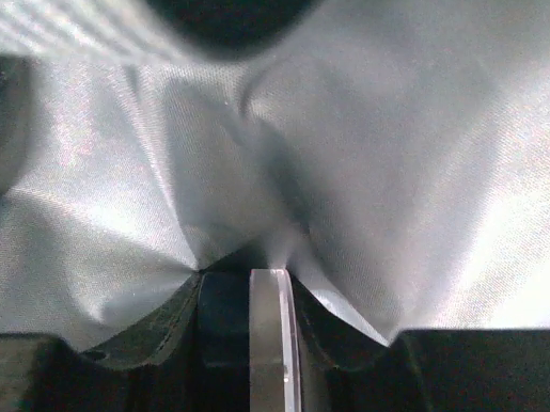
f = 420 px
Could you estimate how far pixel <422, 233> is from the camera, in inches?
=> 4.4in
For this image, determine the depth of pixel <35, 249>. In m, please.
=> 0.119m
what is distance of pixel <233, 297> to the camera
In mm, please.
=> 115mm
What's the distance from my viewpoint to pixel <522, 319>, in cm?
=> 13.6cm
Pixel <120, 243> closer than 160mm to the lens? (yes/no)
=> yes
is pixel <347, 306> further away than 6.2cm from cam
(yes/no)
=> yes
